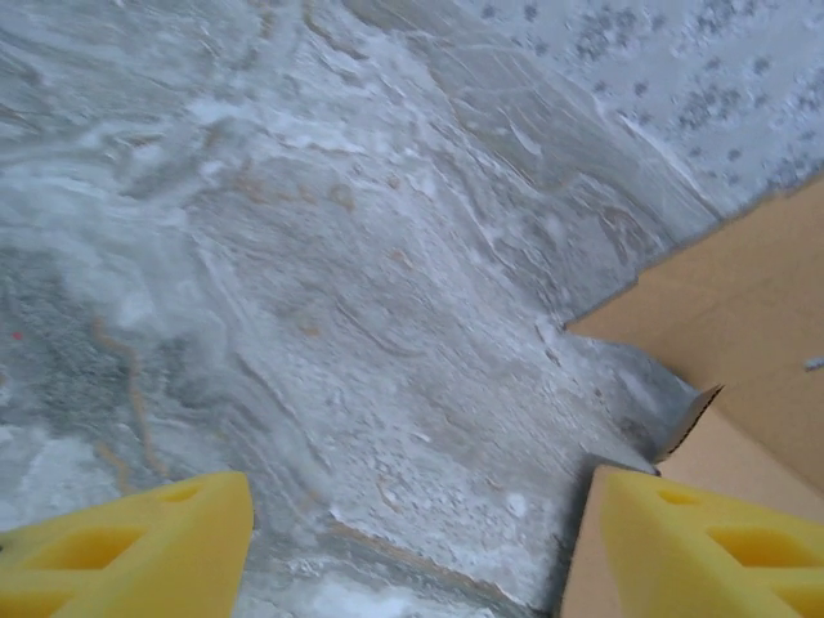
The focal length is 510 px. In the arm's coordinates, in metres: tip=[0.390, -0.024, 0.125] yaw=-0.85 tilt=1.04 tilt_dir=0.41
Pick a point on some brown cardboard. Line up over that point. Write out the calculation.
Brown cardboard: at (728, 312)
Spot straight below the gripper: (284, 543)
Offset right in the picture ≈ 0.166 m
Offset up in the picture ≈ 0.095 m
Picture right, in the arm's axes = (cos(yaw), sin(yaw)) = (cos(-0.85), sin(-0.85)) = (0.660, -0.751)
Picture up, in the arm's axes = (-sin(yaw), cos(yaw)) = (0.751, 0.660)
Move = offset right × picture right + offset up × picture up = 0.166 × (0.660, -0.751) + 0.095 × (0.751, 0.660) = (0.181, -0.062) m
Goal = tip + move = (0.390, -0.024) + (0.181, -0.062) = (0.571, -0.086) m
Length of the move = √(0.181² + (-0.062)²) = 0.191 m
Lined up already (within 0.02 m)? 0.191 ≥ 0.02, so no
